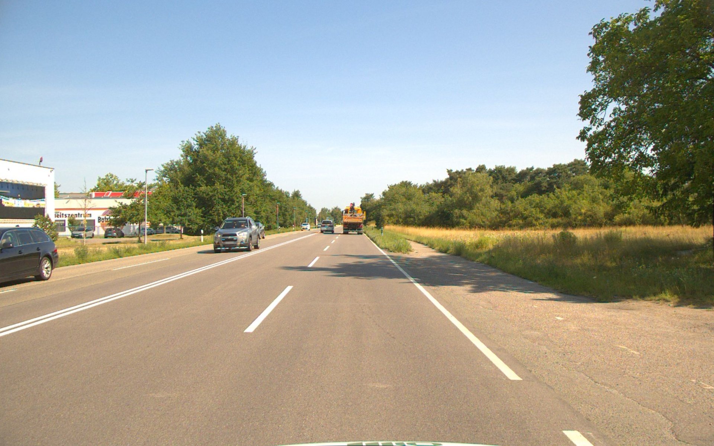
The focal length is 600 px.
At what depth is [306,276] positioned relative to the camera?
16924mm

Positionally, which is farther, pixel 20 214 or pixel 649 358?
pixel 20 214

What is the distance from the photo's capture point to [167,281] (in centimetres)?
1498

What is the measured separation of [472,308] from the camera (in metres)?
11.1

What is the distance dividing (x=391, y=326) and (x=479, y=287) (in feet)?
21.6

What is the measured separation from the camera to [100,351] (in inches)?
277

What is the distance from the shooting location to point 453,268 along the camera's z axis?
20959 millimetres

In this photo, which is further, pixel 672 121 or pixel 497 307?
pixel 672 121

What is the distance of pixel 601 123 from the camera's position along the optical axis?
21631 mm

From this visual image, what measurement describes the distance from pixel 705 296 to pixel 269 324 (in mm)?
9021

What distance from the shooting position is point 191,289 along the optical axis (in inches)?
529

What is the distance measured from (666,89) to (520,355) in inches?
518

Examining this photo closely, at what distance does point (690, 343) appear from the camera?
27.6 ft

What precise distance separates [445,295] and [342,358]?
6.39 meters

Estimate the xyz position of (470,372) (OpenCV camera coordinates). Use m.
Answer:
(1.12, 1.52, 6.27)

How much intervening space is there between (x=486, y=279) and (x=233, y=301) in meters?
8.24

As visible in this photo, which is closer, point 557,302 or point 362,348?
point 362,348

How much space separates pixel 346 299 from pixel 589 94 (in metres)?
13.1

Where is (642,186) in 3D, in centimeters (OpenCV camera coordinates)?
(1010, -115, 2172)

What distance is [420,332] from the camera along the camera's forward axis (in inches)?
335

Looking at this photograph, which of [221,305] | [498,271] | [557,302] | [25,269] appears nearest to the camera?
[221,305]

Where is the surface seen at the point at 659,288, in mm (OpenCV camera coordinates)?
(6682, 1477, 13536)

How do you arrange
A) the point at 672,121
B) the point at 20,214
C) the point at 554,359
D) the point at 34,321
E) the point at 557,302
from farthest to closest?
the point at 20,214, the point at 672,121, the point at 557,302, the point at 34,321, the point at 554,359
